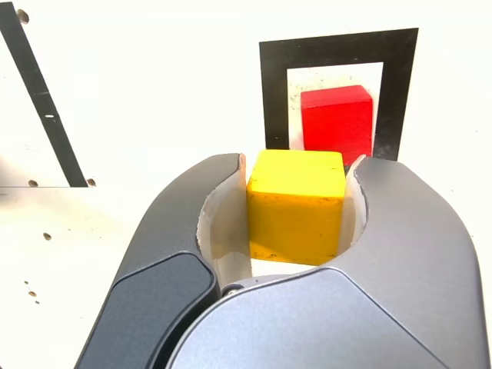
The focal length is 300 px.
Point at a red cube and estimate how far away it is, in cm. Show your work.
Location: (337, 114)
Opposite edges: (302, 129), (371, 123)
Span in the image = sqrt((371 - 302)^2 + (129 - 123)^2) = 69 px
Actual span ≈ 3.9 cm
Depth = focal length * actual span / span in the image = 300 * 3.9 / 69 = 17.0 cm
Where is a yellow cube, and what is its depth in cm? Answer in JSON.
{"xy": [296, 240], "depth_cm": 12.1}
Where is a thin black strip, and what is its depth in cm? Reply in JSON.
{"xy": [12, 32], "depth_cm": 22.1}
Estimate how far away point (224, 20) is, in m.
0.195
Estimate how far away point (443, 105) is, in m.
0.200
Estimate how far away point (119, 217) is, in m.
0.294
